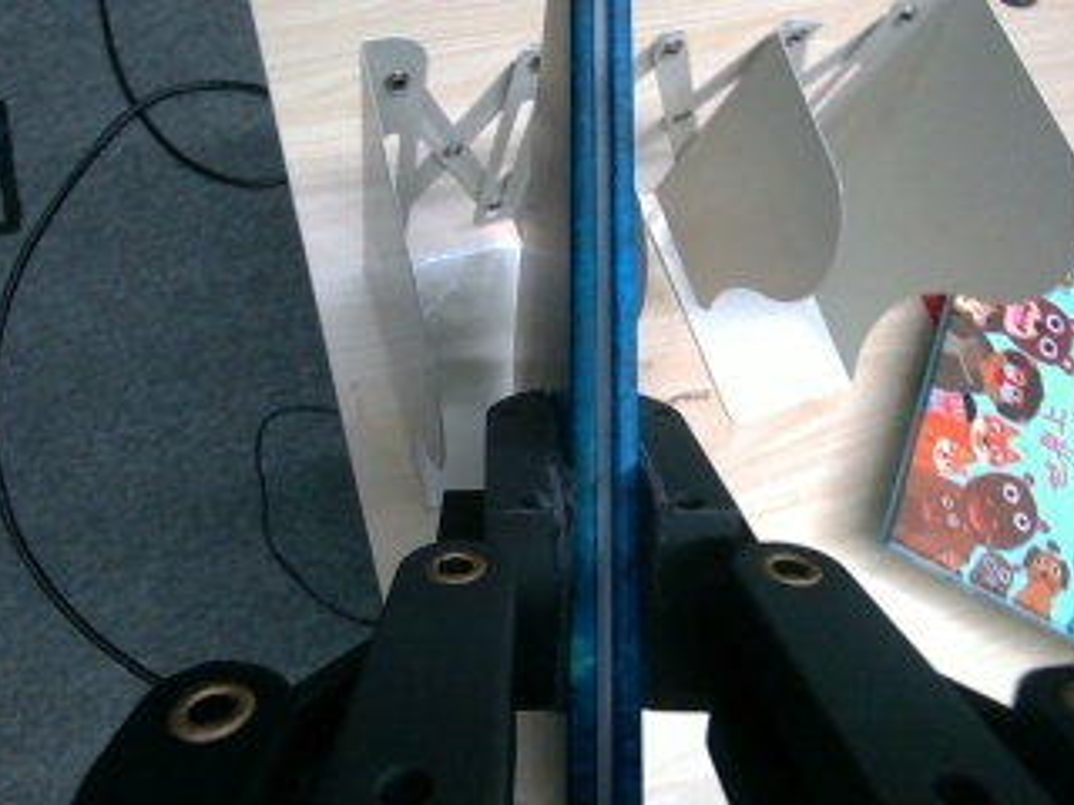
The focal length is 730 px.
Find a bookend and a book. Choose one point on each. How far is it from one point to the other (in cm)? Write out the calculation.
Bookend: pixel (870, 186), depth ~ 37.6 cm
Book: pixel (1058, 488), depth ~ 40.5 cm
Difference across the image ~ 20.0 cm
Depth difference = 40.5 - 37.6 = 2.9 cm
Straight-line distance = sqrt(difference across the image**2 + depth difference**2) = sqrt(20.0**2 + 2.9**2) = 20.2 cm
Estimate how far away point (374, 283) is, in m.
0.362
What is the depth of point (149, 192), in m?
1.028
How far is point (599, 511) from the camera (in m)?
0.084
